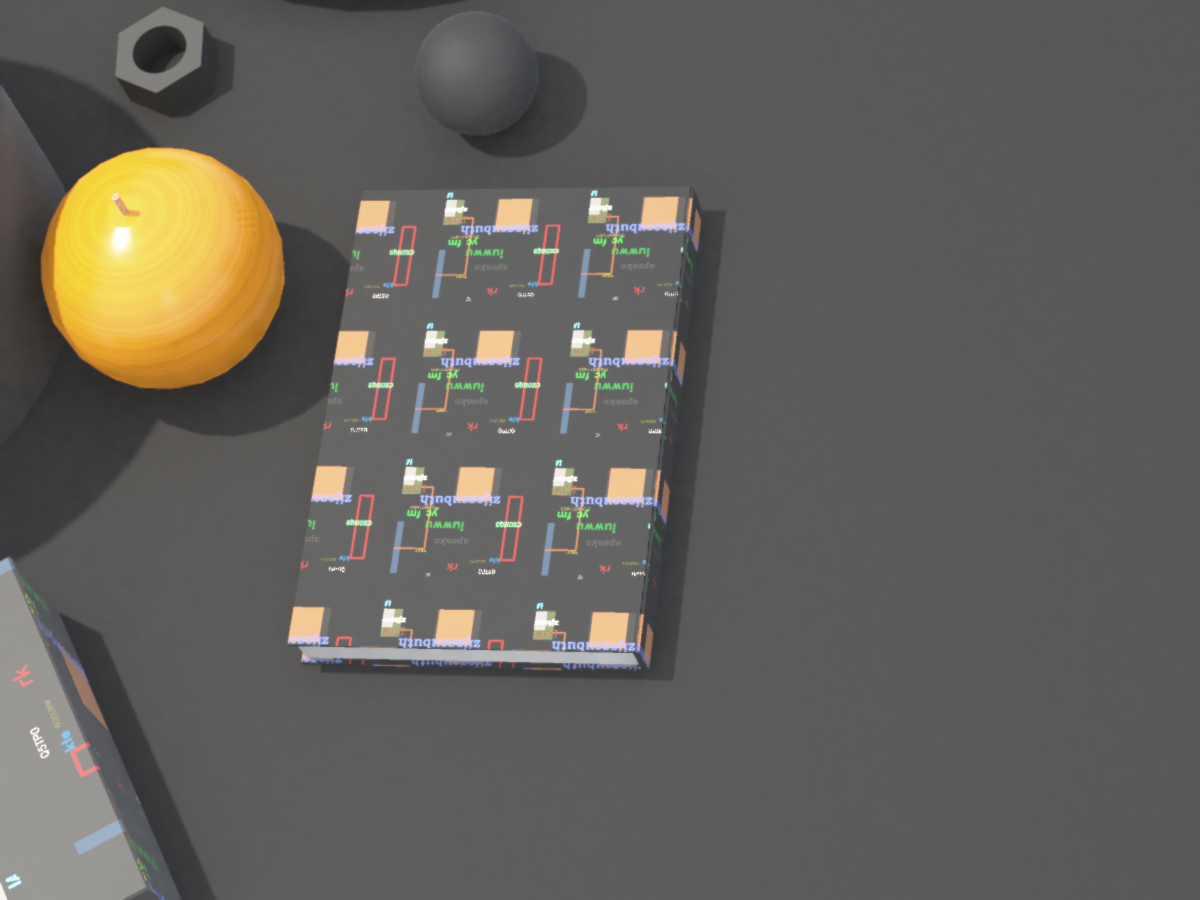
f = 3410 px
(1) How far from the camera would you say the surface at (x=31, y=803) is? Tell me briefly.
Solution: Roughly 1064 mm from the viewpoint.
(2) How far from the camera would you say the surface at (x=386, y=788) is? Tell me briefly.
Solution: Roughly 1090 mm from the viewpoint.
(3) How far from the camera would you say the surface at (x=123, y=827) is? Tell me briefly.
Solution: Roughly 1054 mm from the viewpoint.
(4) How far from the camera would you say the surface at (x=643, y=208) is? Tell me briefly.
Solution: Roughly 1148 mm from the viewpoint.
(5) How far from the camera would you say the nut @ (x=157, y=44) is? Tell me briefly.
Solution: Roughly 1235 mm from the viewpoint.
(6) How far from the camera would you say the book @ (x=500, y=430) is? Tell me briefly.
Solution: Roughly 1122 mm from the viewpoint.
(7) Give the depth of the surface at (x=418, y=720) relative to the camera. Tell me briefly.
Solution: About 1099 mm from the camera.
